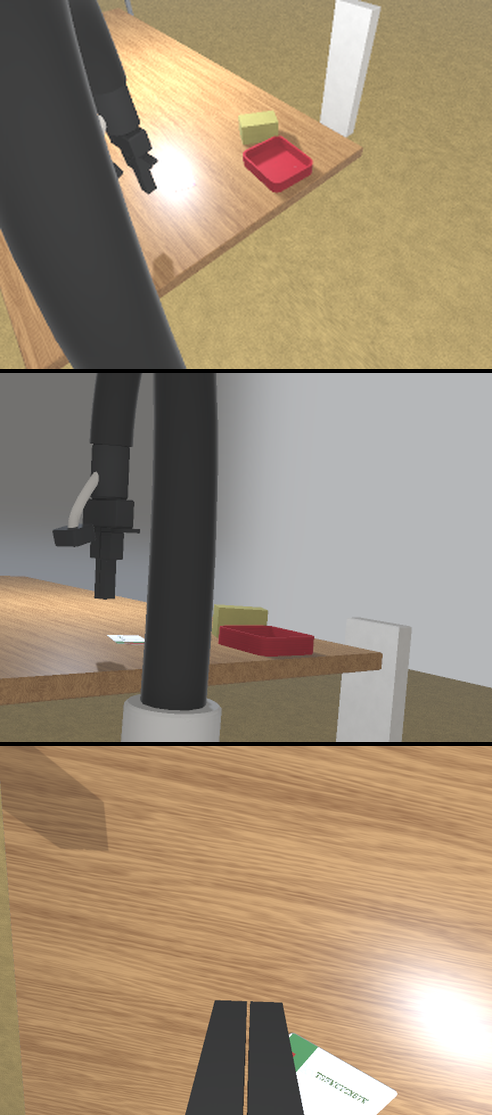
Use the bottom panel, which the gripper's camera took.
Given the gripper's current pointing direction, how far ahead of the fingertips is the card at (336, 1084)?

about 7.2 centimeters

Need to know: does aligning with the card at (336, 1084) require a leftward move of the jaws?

no

